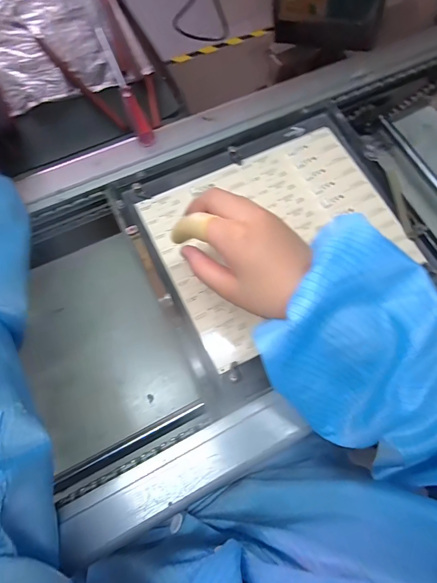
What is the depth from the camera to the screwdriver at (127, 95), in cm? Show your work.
Opposite edges: (95, 32), (151, 145)
Physical span parallel to the image plane ≈ 16.0 cm
Apparent span = √((151 - 95)² + (145 - 32)²) = 126 px
Focal length ≈ 320 px
Depth = focal length × physical span / apparent span = 320 × 16.0 / 126 = 40.6 cm
